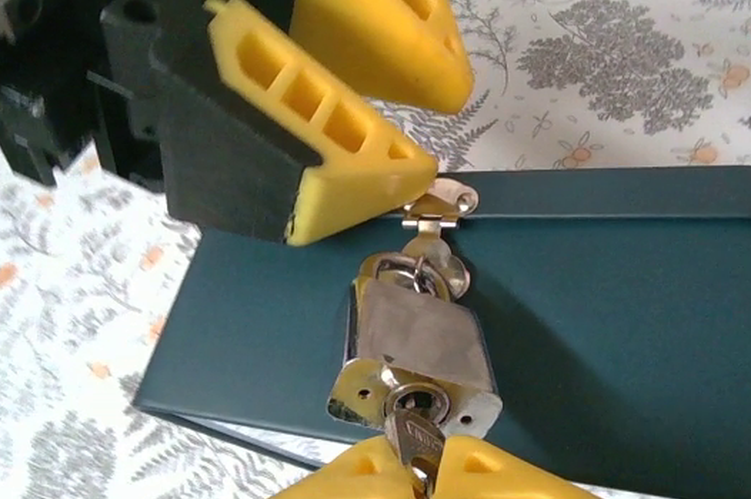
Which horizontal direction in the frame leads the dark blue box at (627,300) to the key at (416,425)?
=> left
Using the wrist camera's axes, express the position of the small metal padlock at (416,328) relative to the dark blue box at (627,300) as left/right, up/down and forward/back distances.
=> 47mm left, then 4mm down, then 16mm back
